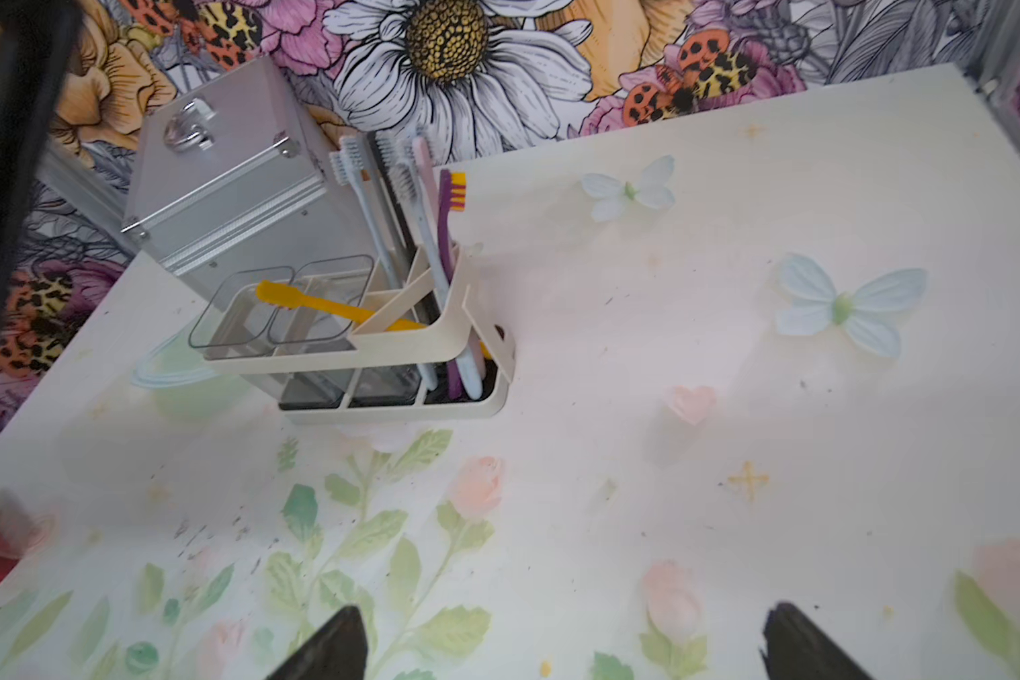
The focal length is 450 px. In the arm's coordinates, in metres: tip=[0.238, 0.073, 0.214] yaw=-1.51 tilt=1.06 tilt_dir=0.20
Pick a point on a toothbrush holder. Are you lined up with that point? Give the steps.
Toothbrush holder: pixel (379, 412)
Going straight down, the gripper lands at: (653, 660)
Offset right in the image ≈ -0.224 m
Offset up in the image ≈ 0.176 m
Image right, in the arm's axes = (cos(yaw), sin(yaw)) = (cos(-1.51), sin(-1.51)) = (0.061, -0.998)
Image up, in the arm's axes = (-sin(yaw), cos(yaw)) = (0.998, 0.061)
Move = offset right * image right + offset up * image up = -0.224 * (0.061, -0.998) + 0.176 * (0.998, 0.061) = (0.162, 0.234) m
New position = tip + move = (0.238, 0.073) + (0.162, 0.234) = (0.400, 0.307) m
Length of the move = sqrt(0.162^2 + 0.234^2) = 0.285 m
Lined up (within 0.02 m)? 0.285 >= 0.02, so no
